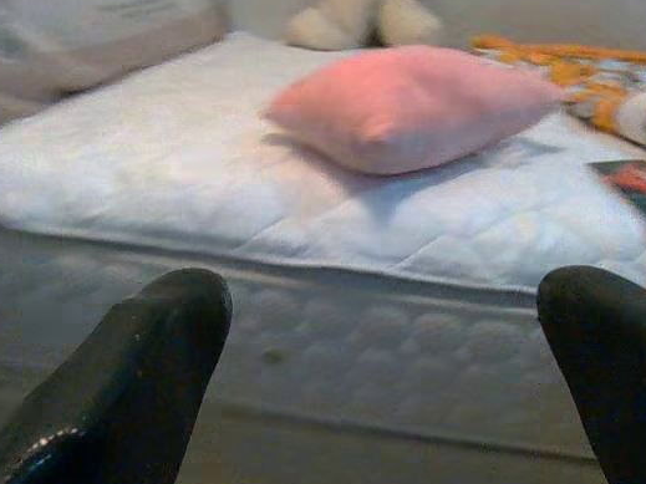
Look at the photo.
[request] How much greater is the camera distance to the spot at (565,151) than to the spot at (132,249) in millimetres?
[reply] 145
[request] Which of the spot at (481,143) or the spot at (36,54) is the shorter distance from the camera?
[reply] spot at (481,143)
[request] Farther one, the spot at (263,350) or the spot at (1,115)?
[reply] spot at (1,115)
[request] does the spot at (432,356) sit further than 300 millimetres away from the lens
Write 1 for yes and 0 for no.
[reply] 1
